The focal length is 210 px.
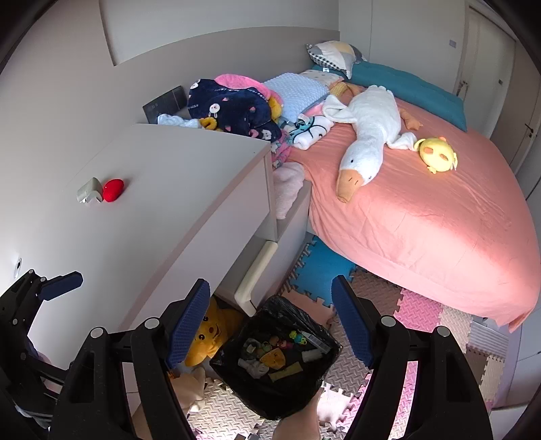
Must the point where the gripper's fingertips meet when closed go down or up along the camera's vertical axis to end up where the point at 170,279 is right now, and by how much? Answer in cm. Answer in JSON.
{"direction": "down", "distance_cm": 3.1}

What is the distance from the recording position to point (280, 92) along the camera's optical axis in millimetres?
748

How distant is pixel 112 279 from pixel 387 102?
3.791ft

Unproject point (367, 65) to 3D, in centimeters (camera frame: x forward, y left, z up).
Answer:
(119.5, -80.2, 134.1)

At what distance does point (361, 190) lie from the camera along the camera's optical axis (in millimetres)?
653

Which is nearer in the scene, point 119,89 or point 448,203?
point 119,89

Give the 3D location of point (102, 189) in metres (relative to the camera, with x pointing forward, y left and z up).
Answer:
(0.302, 0.328, 0.074)

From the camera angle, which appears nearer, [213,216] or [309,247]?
[213,216]

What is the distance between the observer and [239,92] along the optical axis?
1.730 feet

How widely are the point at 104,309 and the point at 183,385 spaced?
672 millimetres

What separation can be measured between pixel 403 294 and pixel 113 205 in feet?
3.801

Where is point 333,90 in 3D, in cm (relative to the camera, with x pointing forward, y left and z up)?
(106.6, -39.7, 86.8)

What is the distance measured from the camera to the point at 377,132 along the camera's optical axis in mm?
683

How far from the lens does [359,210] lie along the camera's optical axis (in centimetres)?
68.6

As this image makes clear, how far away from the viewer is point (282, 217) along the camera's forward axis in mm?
625

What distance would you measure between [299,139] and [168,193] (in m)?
0.577

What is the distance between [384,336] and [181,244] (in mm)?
235

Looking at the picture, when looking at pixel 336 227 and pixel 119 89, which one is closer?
pixel 119 89

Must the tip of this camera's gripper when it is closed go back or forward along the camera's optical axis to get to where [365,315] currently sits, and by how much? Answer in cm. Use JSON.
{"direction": "back", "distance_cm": 5.1}

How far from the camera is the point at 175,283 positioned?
25.3 cm

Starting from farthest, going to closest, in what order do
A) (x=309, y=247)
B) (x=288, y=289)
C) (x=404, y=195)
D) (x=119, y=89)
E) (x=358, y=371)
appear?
(x=309, y=247)
(x=288, y=289)
(x=358, y=371)
(x=404, y=195)
(x=119, y=89)

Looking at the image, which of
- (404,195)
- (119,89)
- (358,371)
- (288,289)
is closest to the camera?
(119,89)

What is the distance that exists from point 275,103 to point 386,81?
1.268m

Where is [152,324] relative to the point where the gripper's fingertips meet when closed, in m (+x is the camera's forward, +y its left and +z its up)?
(-0.060, 0.050, -0.004)

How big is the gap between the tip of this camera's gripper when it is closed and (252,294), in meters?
0.459

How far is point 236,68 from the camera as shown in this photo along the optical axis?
753 mm

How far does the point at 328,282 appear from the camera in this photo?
95.0 cm
